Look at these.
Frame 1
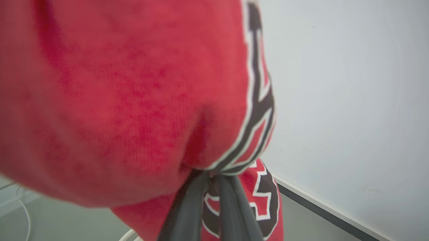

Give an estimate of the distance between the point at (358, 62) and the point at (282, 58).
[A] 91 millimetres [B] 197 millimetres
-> B
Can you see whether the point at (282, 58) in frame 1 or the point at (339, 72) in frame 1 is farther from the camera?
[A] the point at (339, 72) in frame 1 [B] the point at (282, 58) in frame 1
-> B
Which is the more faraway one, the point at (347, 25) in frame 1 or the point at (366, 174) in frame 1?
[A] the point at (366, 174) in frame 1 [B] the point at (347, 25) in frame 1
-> A
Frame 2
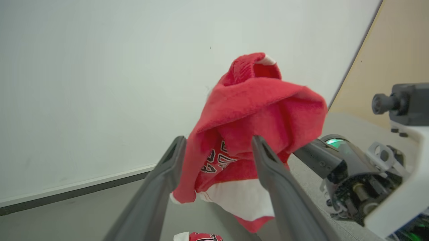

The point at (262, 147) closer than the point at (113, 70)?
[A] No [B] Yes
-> B
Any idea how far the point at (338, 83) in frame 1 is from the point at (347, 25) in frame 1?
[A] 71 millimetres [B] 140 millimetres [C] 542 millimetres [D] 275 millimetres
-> B
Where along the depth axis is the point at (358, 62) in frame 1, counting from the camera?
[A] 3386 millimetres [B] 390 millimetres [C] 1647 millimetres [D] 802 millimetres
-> B
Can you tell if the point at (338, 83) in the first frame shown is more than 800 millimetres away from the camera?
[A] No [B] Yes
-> A
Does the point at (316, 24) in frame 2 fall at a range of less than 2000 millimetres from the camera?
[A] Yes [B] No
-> A
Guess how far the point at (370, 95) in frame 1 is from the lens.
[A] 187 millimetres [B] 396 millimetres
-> B
